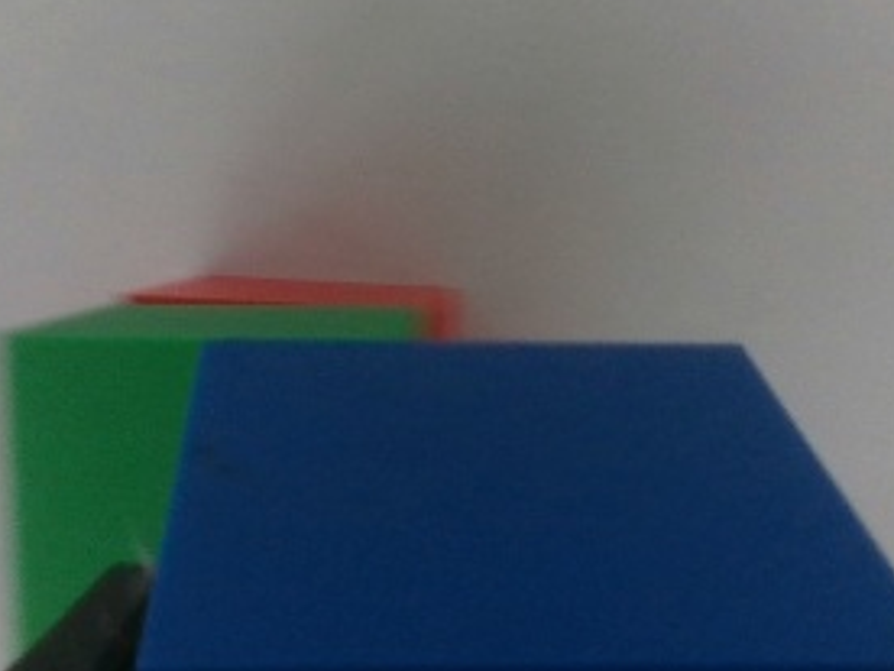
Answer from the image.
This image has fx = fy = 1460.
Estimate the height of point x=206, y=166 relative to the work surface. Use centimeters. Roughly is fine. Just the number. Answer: 0
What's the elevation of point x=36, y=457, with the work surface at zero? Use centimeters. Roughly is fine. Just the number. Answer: 10
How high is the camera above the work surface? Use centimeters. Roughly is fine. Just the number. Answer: 28
